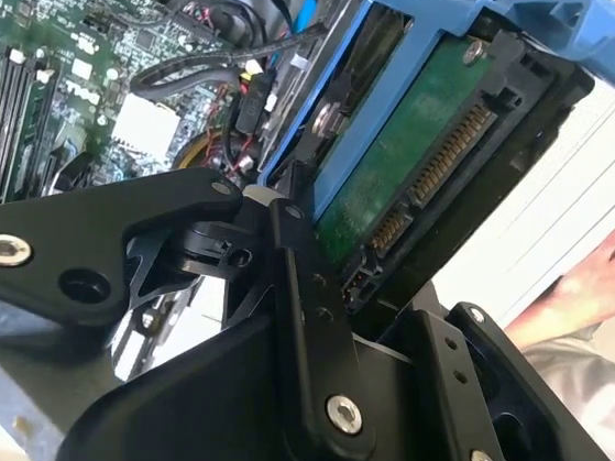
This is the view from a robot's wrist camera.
Please report the distance between the lens and the surface at (235, 250). Give it in cm. Tell me briefly.

Around 10.7 cm.

Report the depth value at the surface at (431, 196). Give it in cm. Tell me briefly.

About 10.0 cm.

Distance, the surface at (507, 265) to the surface at (235, 250) (cm)? Tell me briefly.

About 41.8 cm apart.

Need the farther of the surface at (393, 182) and the surface at (611, 70) from the camera. Tell me briefly.

the surface at (393, 182)

